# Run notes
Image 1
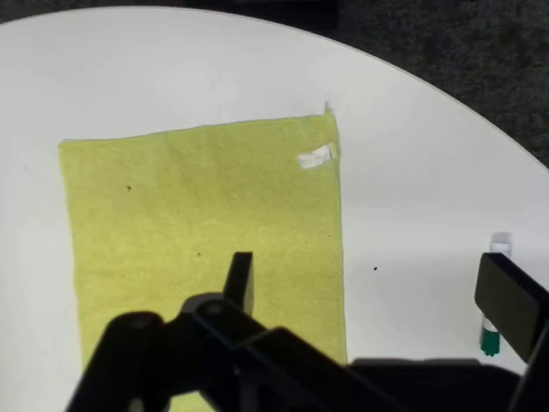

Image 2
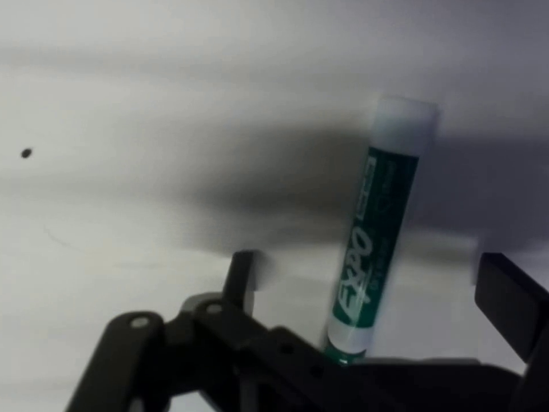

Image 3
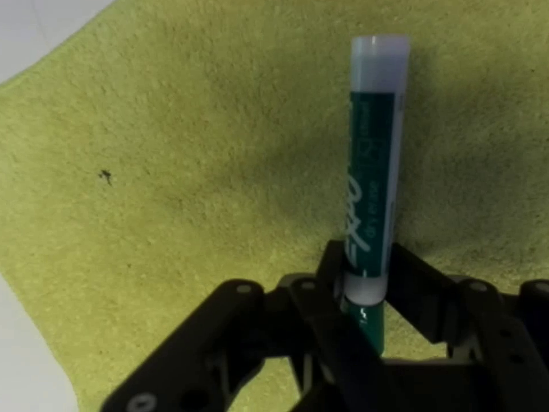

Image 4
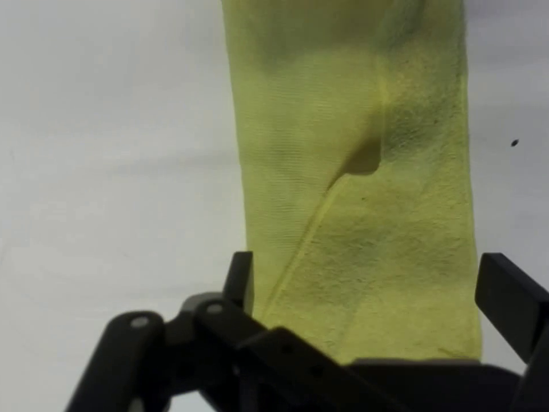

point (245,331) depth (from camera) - 10 centimeters
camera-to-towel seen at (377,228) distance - 27 centimeters
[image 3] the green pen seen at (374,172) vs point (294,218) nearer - the green pen seen at (374,172)
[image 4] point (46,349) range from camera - 36 centimeters
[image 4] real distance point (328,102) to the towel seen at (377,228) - 9 centimeters
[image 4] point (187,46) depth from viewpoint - 25 centimeters
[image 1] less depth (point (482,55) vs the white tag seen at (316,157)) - the white tag seen at (316,157)
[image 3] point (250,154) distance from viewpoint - 18 centimeters
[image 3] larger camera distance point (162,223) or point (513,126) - point (162,223)
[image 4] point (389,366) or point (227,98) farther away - point (227,98)
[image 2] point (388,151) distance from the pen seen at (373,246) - 3 centimeters
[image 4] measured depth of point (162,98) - 26 centimeters
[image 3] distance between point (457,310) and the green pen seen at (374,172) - 5 centimeters
